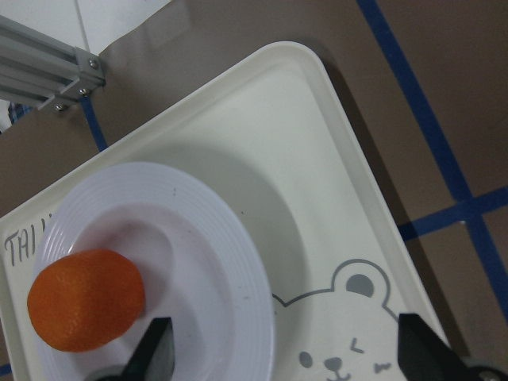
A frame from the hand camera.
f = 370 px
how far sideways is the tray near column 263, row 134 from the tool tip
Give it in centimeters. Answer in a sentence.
It's 0.6 cm left.

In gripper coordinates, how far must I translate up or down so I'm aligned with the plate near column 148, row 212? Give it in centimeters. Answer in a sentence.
Move the gripper 2.8 cm up.

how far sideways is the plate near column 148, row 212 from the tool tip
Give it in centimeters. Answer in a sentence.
It's 9.3 cm left.

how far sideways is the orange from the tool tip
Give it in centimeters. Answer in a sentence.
It's 12.3 cm left.

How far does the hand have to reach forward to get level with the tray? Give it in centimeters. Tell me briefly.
Approx. 11.3 cm.

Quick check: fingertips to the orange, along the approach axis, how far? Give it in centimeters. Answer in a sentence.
I'd say 8.0 cm.

